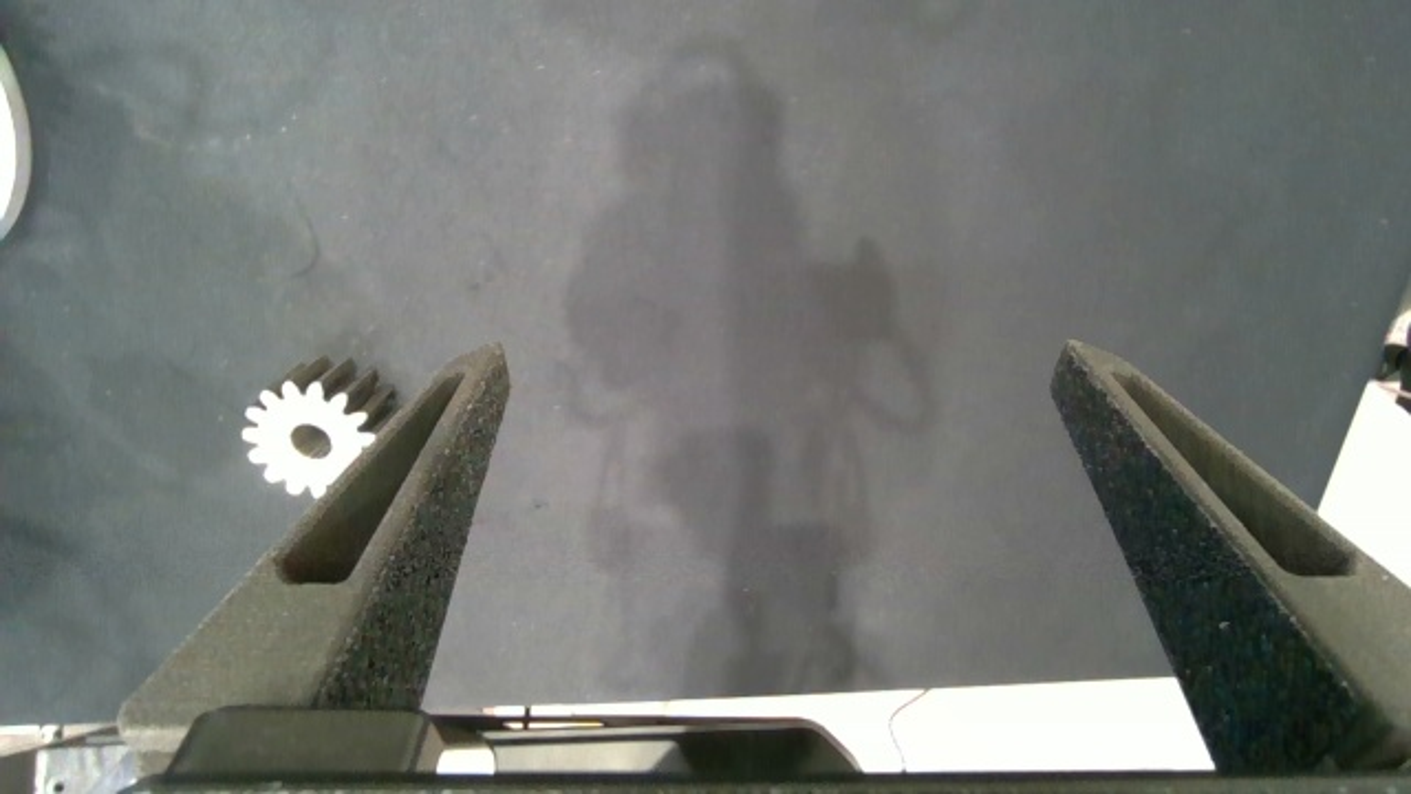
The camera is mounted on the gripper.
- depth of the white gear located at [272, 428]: 0.274 m
